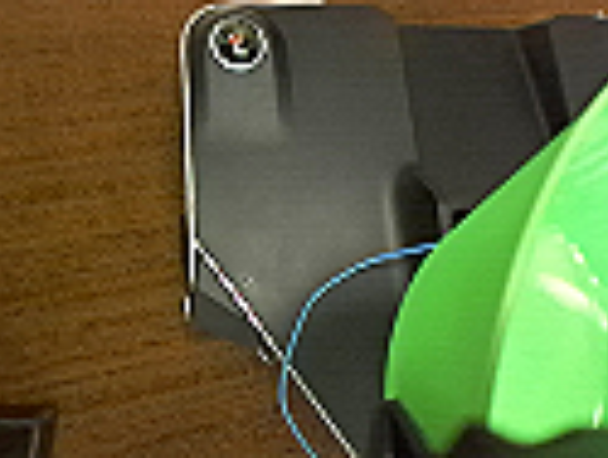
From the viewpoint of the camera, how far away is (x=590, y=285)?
0.18 meters

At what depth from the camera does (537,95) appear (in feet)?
1.68

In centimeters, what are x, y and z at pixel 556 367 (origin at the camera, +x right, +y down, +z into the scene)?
(10.3, 5.6, 17.3)

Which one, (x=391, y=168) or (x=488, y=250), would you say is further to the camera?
(x=391, y=168)

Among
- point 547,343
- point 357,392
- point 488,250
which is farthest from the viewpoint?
point 357,392

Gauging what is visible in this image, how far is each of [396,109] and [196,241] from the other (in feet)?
0.78

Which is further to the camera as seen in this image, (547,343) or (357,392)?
(357,392)

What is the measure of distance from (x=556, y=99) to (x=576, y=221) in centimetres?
39.4

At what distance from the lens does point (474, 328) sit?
0.392 ft

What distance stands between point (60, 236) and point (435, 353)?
64.8 centimetres

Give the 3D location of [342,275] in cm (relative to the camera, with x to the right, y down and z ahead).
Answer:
(3.6, 4.2, 40.2)

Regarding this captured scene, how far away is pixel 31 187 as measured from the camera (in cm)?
64.1

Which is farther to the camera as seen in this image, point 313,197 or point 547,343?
point 313,197

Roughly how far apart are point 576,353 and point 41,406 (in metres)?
0.59

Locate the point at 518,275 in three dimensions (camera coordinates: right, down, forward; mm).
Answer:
(55, 12, 110)

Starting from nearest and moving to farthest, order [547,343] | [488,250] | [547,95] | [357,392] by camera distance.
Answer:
[488,250] < [547,343] < [357,392] < [547,95]

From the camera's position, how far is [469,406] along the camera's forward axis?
0.12 m

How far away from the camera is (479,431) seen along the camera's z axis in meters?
0.08

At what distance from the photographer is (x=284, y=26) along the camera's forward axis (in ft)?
1.48

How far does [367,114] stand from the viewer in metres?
0.44

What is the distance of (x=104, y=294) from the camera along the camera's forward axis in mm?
512

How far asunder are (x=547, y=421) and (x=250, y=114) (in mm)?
352

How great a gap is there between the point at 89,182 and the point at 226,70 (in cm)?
36.7
